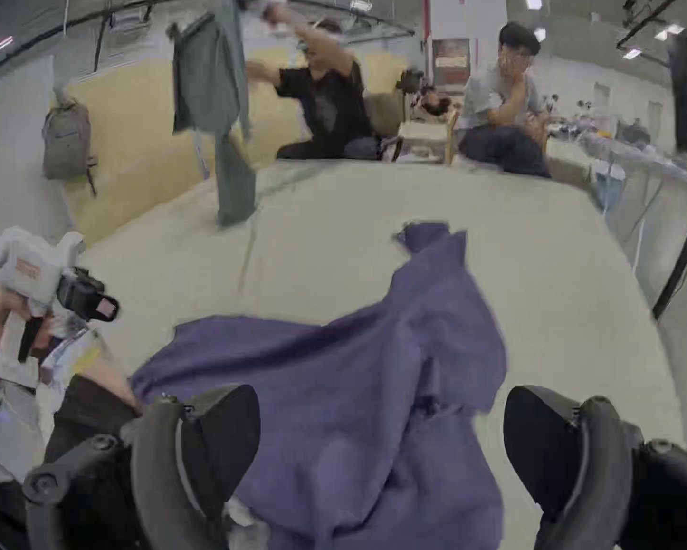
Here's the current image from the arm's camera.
- Report the depth difference of pixel x=478, y=313 with respect to the bunched blue fabric seen at x=360, y=418. Roughly is fine.
- Just about 10 cm.
- Report the depth difference of pixel x=236, y=299 with respect to pixel x=424, y=345. Roughly is fine.
- Just about 17 cm.
- Report the depth difference of pixel x=573, y=183 with respect to pixel x=593, y=279. Roughly is fine.
- Just about 84 cm.
- How distant is pixel x=424, y=345 from the bunched blue fabric seen at x=360, y=418? Roughly is fine.
- Straight line: 12 cm.
- Pixel x=468, y=460 — depth? Roughly is fine.
- It's roughly 21 cm from the lens.
- What's the distance to pixel x=537, y=327 from the camera position? Roughly is fine.
- It's roughly 33 cm from the lens.
